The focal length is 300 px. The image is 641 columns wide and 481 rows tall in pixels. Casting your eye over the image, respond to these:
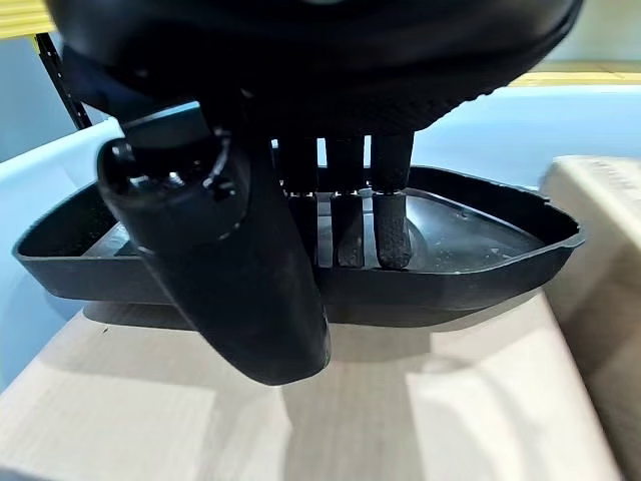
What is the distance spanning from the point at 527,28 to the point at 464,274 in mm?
86

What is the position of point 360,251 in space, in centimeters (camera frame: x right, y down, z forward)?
(1.6, 0.0, 12.2)

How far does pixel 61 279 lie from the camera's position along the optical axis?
5.67 inches

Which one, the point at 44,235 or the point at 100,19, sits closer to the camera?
the point at 100,19

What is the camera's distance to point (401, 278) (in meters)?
0.12

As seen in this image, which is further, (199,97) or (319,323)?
(319,323)

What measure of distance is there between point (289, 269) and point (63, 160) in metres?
0.26

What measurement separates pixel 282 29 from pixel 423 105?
31 millimetres

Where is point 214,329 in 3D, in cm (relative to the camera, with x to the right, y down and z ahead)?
(-2.5, 1.9, 7.3)

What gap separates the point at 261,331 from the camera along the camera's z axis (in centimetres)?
7.4

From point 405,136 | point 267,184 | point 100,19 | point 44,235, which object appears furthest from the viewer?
point 44,235

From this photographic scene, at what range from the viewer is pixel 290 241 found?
0.07 meters

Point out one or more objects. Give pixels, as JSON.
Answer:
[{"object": "black tray", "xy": [471, 265]}]

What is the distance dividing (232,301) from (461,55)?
6.2 centimetres

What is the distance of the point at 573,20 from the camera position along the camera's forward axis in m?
0.05

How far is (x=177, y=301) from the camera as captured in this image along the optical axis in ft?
0.22

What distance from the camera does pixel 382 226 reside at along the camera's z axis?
0.12m

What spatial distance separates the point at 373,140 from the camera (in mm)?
108
